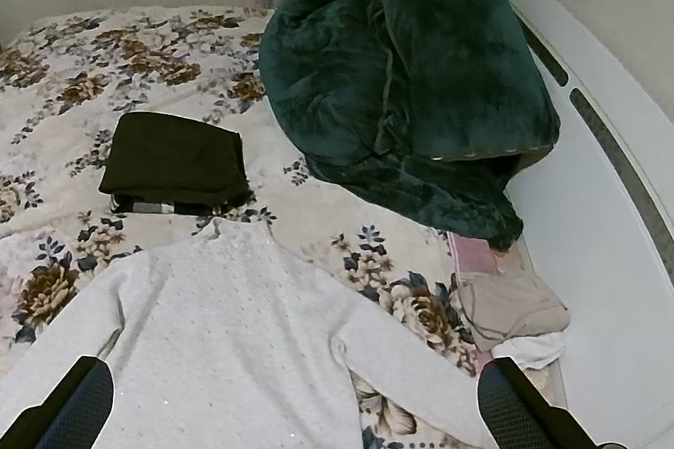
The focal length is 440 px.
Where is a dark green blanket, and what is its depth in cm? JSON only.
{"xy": [406, 93], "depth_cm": 103.9}
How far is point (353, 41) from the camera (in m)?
1.086
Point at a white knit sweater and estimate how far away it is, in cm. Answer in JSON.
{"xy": [227, 348], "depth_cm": 77.0}
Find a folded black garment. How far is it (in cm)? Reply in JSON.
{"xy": [177, 168], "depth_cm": 95.3}
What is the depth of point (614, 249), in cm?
70.3
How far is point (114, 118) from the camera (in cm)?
116.4
